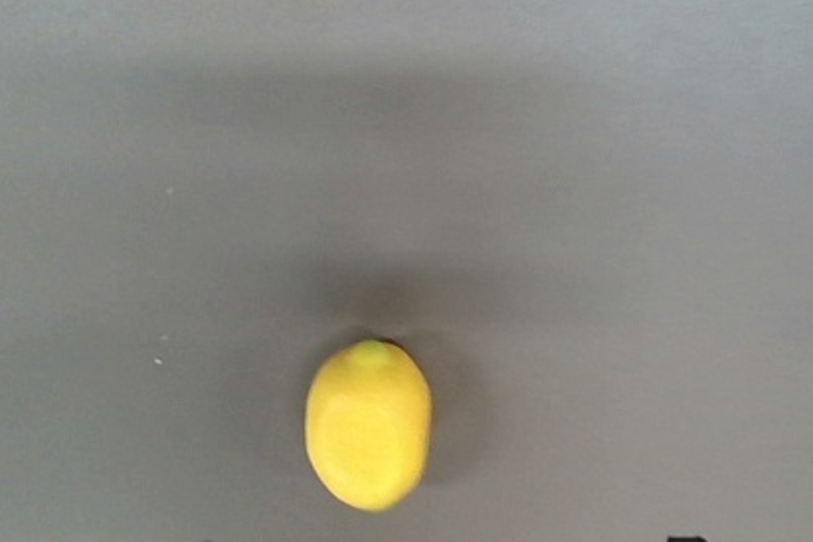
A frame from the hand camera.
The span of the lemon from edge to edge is 6 cm.
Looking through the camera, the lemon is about 37 cm away.
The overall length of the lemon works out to 8 cm.
